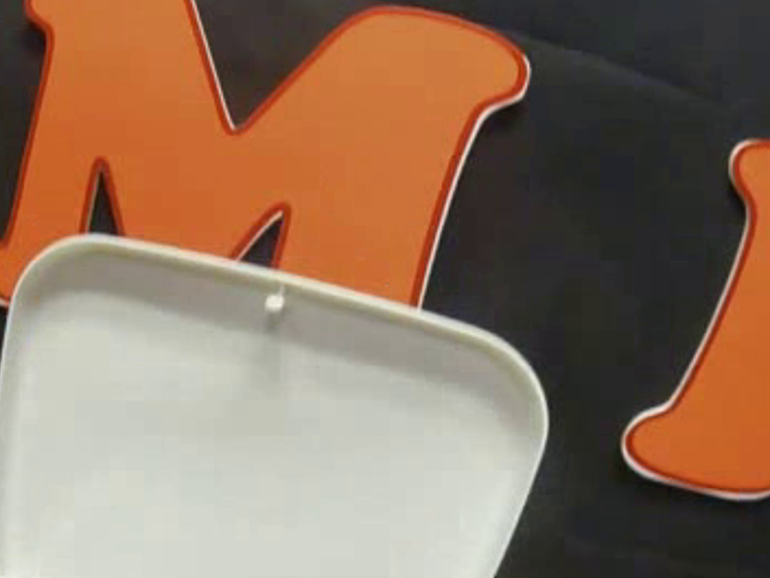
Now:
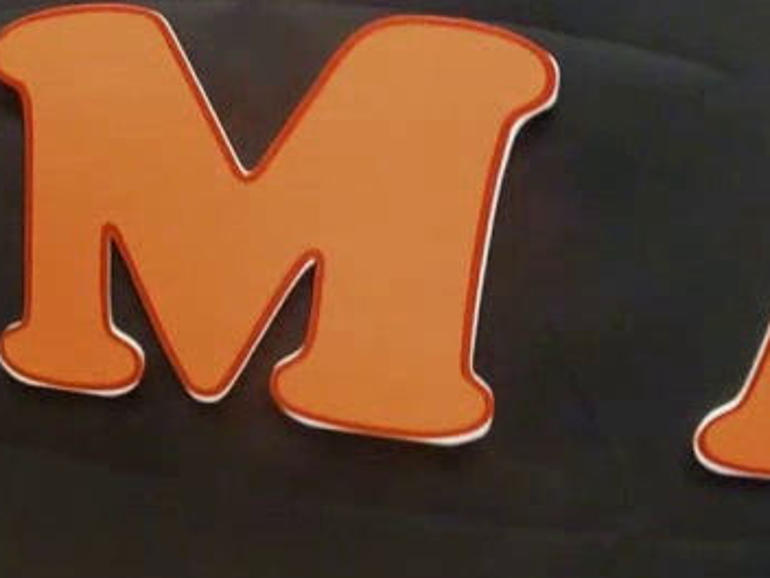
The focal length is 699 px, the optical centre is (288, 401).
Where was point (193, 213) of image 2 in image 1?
[179, 159]
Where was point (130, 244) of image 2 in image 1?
[116, 180]
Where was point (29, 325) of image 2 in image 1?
[8, 245]
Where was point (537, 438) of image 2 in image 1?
hidden
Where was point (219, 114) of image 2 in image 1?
[219, 74]
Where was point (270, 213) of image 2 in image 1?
[248, 166]
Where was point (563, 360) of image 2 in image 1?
hidden
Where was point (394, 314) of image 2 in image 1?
[347, 276]
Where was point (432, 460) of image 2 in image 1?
hidden
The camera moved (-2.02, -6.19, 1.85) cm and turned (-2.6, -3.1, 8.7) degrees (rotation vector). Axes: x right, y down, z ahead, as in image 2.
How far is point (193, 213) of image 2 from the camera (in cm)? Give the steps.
Same point in image 1: (179, 159)
Lens distortion: too large to triangulate
Estimated depth ≈ 45.3 cm
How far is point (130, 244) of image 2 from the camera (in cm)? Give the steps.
Same point in image 1: (116, 180)
Lens distortion: too large to triangulate
Estimated depth ≈ 47.4 cm
